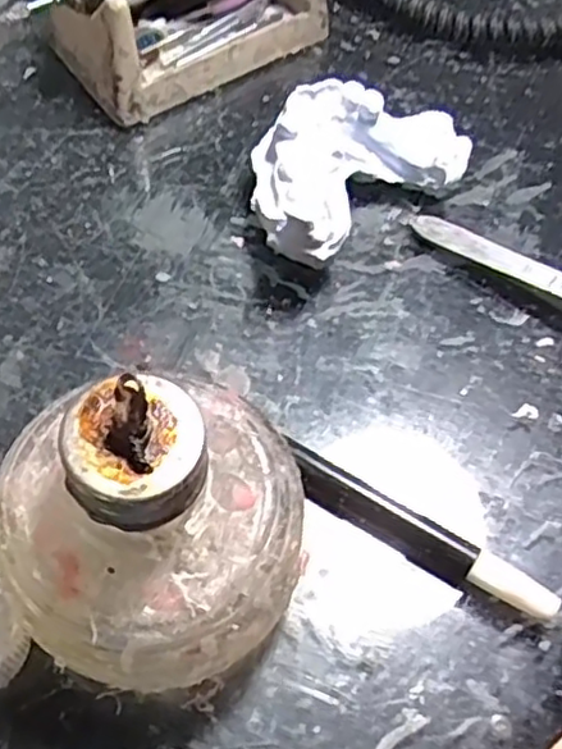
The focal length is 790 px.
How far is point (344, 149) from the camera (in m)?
0.25
